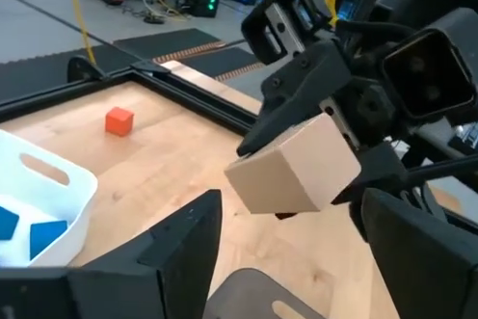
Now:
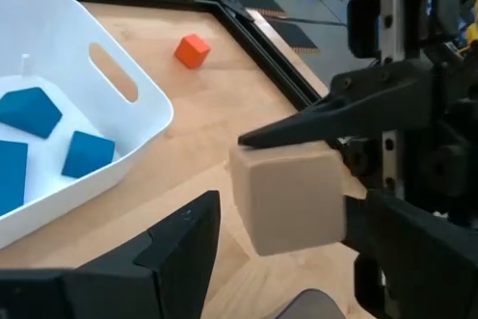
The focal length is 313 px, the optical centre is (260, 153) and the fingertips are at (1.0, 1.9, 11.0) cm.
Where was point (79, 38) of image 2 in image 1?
[8, 155]
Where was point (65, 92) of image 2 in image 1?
[15, 197]
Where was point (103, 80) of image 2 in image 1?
[40, 177]
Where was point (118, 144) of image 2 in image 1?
[68, 220]
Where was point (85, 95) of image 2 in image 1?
[31, 193]
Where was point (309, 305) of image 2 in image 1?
[246, 281]
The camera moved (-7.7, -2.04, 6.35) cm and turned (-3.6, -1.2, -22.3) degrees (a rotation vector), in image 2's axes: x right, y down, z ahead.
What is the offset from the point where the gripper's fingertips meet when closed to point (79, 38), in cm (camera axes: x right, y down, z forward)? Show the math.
In image 1: (8, 155)
Lens distortion: small
Corrected for the turn = (8, 155) rotated by (3.6, 1.2, 22.3) degrees = (37, 42)
Disparity in x = 37 − 79 = -42 px
Pixels from centre = 37 − 260 = -223 px
Depth = (focal length × move right − pixels from centre × move ahead) / disparity = (313 × (-7.7) − (-223) × 6.35) / (-42) = (-2410.1 − (-1416.05)) / (-42) = -994.05 / (-42) = 23.7 cm
Right of the camera ≈ -13.9 cm
Down from the camera ≈ -8.8 cm
From the fingertips = (right, down, depth) − fingertips = (-13.9, -8.8, 23.7) − (1.0, 1.9, 11.0) = (-14.9, -10.7, 12.7) cm
Between the fingers? no
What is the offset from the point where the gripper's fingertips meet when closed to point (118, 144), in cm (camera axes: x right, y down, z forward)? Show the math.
In image 1: (68, 220)
Lens distortion: small
Corrected for the turn = (68, 220) rotated by (3.6, 1.2, 22.3) degrees = (70, 125)
Disparity in x = 70 − 118 = -48 px
Pixels from centre = 70 − 260 = -190 px
Depth = (focal length × move right − pixels from centre × move ahead) / disparity = (313 × (-7.7) − (-190) × 6.35) / (-48) = (-2410.1 − (-1206.5)) / (-48) = -1203.6 / (-48) = 25.1 cm
Right of the camera ≈ -11.5 cm
Down from the camera ≈ -0.7 cm
From the fingertips = (right, down, depth) − fingertips = (-11.5, -0.7, 25.1) − (1.0, 1.9, 11.0) = (-12.5, -2.6, 14.1) cm
Between the fingers? no
